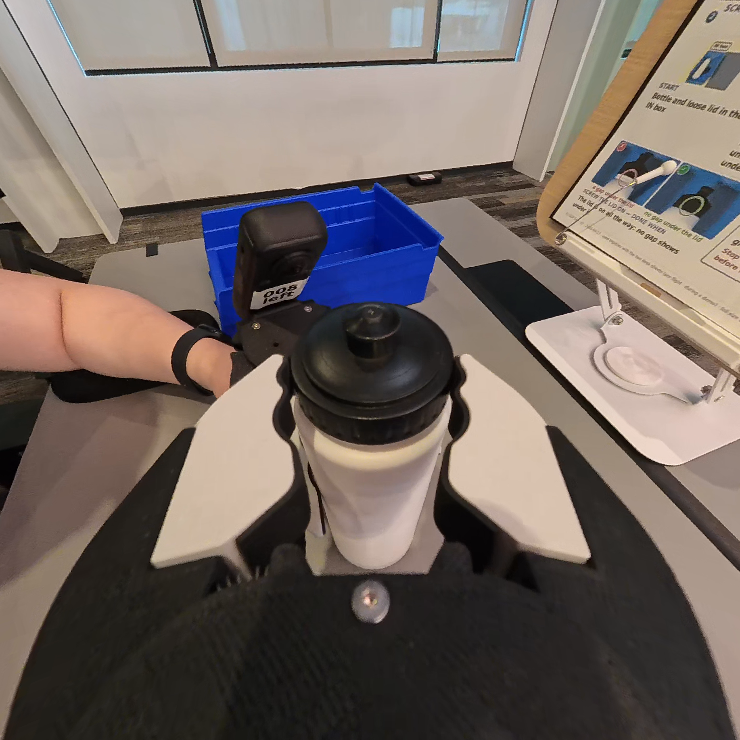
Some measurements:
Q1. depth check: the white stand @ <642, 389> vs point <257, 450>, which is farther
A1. white stand @ <642, 389>

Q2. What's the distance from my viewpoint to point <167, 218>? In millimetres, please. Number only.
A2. 2398

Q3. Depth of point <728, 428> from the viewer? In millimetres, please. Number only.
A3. 339

